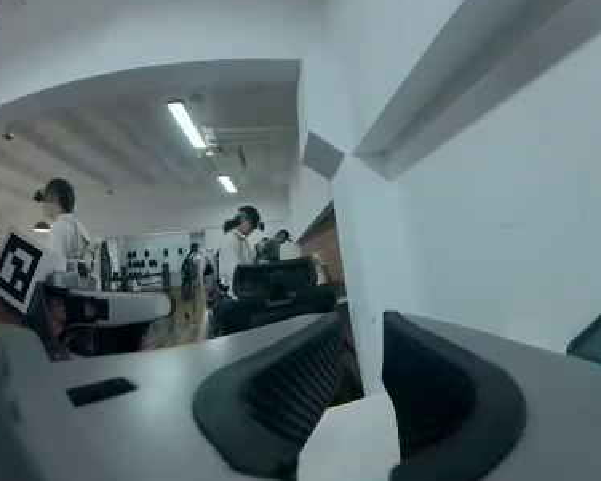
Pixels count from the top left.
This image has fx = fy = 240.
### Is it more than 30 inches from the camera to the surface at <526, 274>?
No

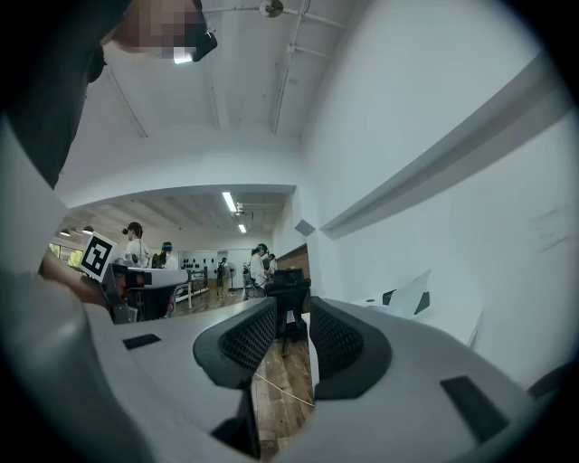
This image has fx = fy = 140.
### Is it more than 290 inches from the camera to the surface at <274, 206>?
No

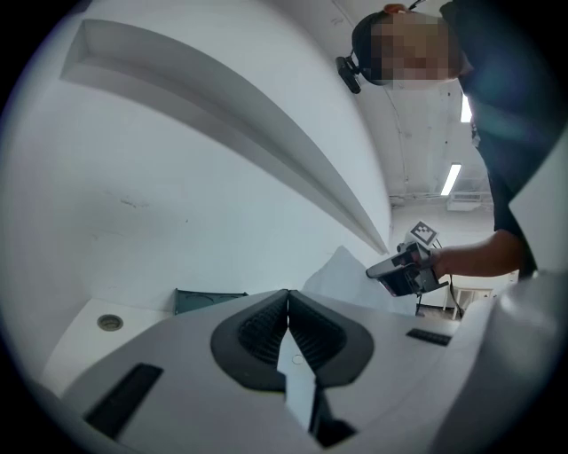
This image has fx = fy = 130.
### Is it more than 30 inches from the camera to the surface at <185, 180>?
No

